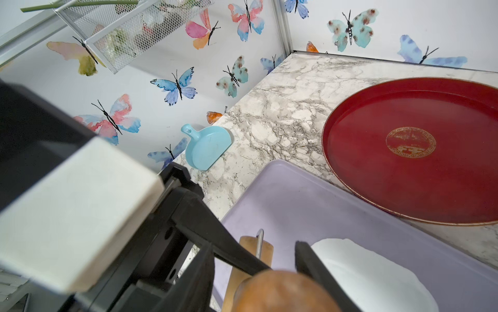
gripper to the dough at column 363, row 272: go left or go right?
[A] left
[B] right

[B] right

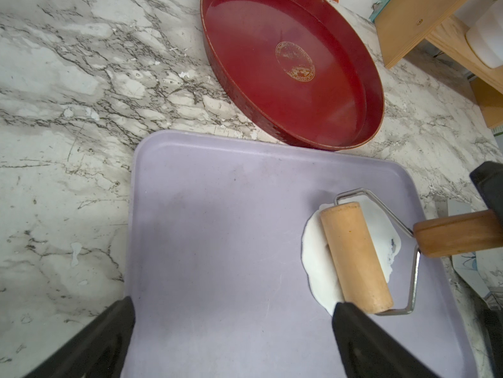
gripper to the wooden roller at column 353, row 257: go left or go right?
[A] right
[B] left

[A] right

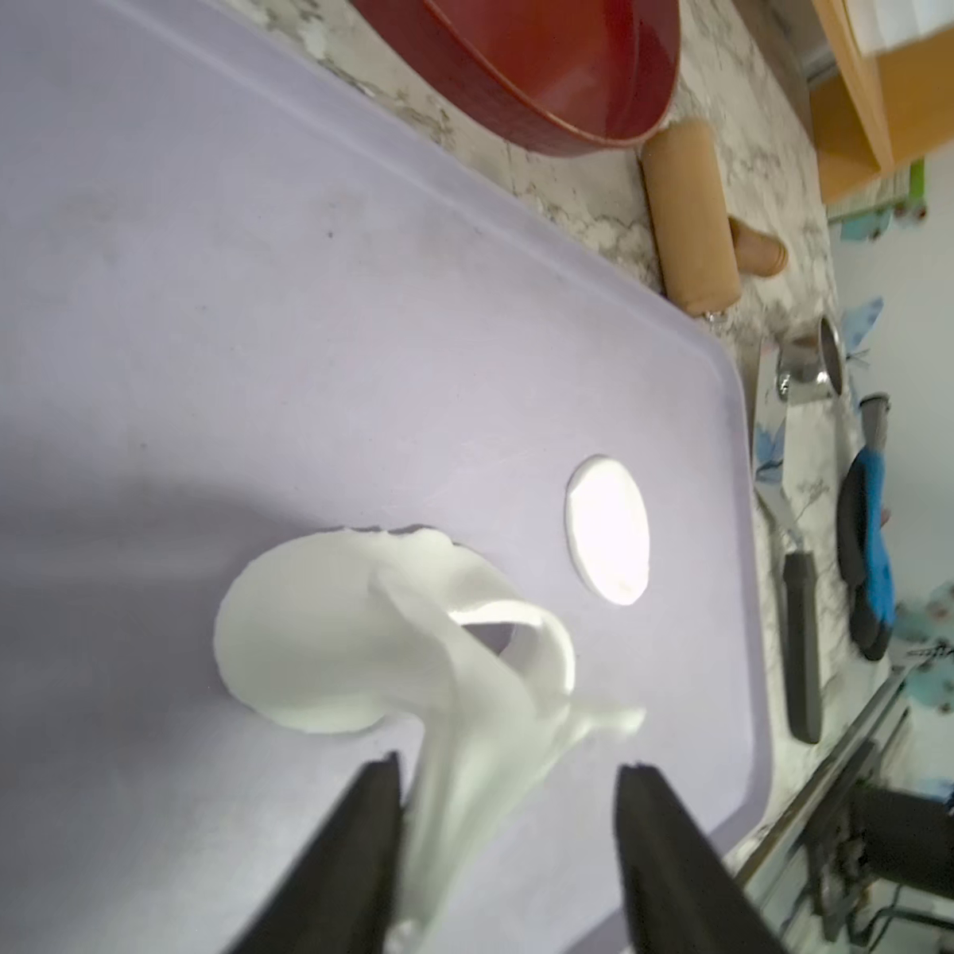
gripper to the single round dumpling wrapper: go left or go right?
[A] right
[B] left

[A] right

